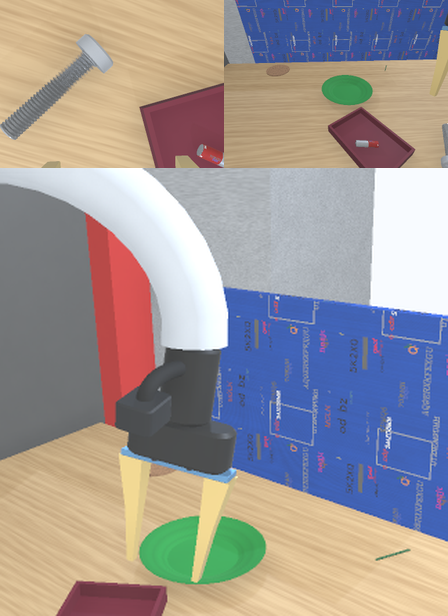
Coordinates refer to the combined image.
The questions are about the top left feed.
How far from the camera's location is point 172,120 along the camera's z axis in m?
0.32

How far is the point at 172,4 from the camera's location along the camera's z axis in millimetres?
318

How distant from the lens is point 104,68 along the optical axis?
11.16 inches

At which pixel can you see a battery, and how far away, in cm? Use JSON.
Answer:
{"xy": [220, 159], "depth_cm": 30.5}

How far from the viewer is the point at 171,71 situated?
0.32m

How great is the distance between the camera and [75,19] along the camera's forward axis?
31.0cm

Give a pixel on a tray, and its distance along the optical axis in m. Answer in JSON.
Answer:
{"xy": [223, 133], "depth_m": 0.320}

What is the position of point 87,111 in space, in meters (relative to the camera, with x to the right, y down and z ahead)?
(-0.025, 0.027, 0.311)

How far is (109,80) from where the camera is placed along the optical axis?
0.31 meters

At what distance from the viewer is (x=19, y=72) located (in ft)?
1.00

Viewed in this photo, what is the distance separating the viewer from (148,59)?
0.32 metres

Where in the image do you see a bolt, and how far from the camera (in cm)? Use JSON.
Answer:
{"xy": [57, 87], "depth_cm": 28.1}
